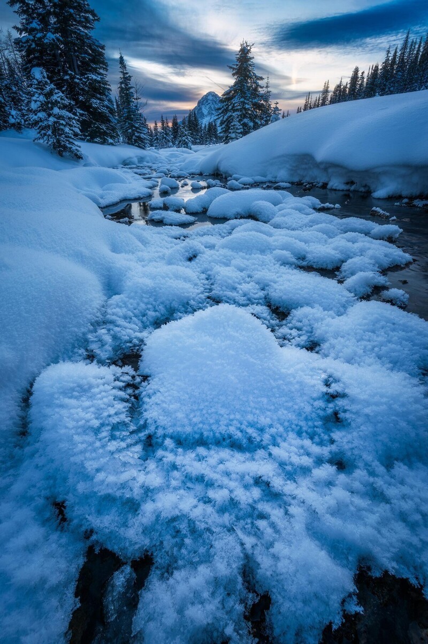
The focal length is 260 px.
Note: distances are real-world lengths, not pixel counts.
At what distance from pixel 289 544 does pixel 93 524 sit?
888mm

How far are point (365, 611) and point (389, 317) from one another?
2050 millimetres

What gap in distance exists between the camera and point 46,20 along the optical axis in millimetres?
14344

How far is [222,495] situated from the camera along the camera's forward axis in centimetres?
130

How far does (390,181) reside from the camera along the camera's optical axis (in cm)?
729

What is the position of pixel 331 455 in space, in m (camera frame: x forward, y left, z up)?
(1.46, -0.66, -0.75)

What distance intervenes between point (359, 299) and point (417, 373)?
4.06 ft

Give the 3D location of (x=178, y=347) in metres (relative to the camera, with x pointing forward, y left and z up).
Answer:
(2.09, 0.29, -0.20)

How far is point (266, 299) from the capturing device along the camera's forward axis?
311cm

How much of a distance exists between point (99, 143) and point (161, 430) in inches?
908

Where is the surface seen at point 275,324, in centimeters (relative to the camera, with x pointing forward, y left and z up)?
(271, -64, -3)

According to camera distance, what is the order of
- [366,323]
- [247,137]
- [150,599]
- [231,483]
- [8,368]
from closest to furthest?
1. [150,599]
2. [231,483]
3. [8,368]
4. [366,323]
5. [247,137]

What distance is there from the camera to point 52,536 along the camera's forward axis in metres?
1.17

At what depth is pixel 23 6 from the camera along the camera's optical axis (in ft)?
45.1

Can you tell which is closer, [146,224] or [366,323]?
[366,323]

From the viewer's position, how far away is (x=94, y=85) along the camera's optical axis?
54.1 ft

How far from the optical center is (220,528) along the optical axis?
1.19 meters

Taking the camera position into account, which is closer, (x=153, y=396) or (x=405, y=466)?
(x=405, y=466)

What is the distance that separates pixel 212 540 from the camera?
1153mm

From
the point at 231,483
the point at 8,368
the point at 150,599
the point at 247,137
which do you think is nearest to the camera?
the point at 150,599

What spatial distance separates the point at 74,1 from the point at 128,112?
10507 millimetres

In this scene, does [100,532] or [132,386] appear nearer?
[100,532]

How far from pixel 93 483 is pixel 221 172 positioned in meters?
14.3
